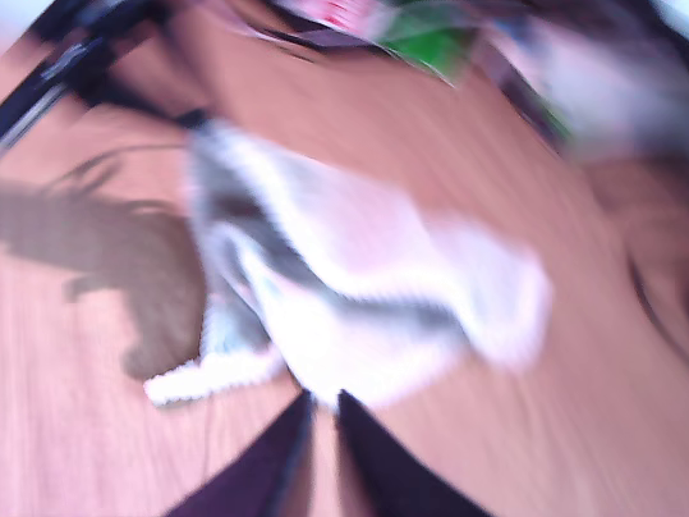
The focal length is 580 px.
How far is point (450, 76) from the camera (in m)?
0.58
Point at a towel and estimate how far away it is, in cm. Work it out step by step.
Location: (353, 292)
Endpoints: (203, 265), (545, 329)
Apparent span = √((545 - 203)² + (329 - 265)²) = 348 px
Real span ≈ 22.4 cm
Distance = focal length × real span / apparent span = 580 × 22.4 / 348 = 37.3 cm
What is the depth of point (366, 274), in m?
0.35
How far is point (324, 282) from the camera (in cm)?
36.7
